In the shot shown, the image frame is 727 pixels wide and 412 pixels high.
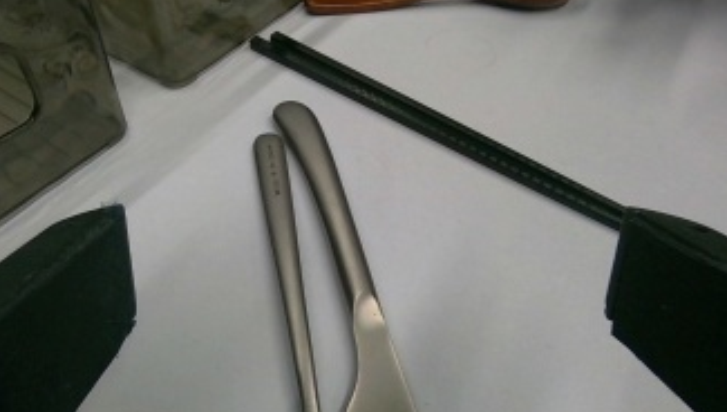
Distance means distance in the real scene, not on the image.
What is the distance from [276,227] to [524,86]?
0.16 m

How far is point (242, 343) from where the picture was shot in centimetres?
15.4

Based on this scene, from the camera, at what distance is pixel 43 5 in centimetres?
14.8

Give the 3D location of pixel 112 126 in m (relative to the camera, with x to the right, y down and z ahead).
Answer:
(-0.107, -0.034, 0.199)

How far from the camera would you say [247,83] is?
0.788 feet

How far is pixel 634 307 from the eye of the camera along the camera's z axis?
0.09 meters

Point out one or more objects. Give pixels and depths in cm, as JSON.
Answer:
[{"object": "metal knife", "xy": [345, 258], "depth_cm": 17.5}, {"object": "metal fork", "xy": [282, 258], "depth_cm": 17.0}]

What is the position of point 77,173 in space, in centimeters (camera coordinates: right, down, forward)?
(-11.9, -1.3, 19.1)

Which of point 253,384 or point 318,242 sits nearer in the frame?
point 253,384

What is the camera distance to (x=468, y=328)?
16.8cm

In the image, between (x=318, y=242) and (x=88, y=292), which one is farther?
(x=318, y=242)

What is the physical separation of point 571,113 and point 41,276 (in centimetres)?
24.6

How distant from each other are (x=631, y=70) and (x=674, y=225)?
0.789 ft

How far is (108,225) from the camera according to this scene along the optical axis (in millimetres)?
79

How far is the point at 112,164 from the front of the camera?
0.646ft

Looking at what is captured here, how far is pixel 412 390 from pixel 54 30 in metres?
0.17

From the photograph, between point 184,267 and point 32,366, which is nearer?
point 32,366

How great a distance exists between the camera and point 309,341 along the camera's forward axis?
15.3cm
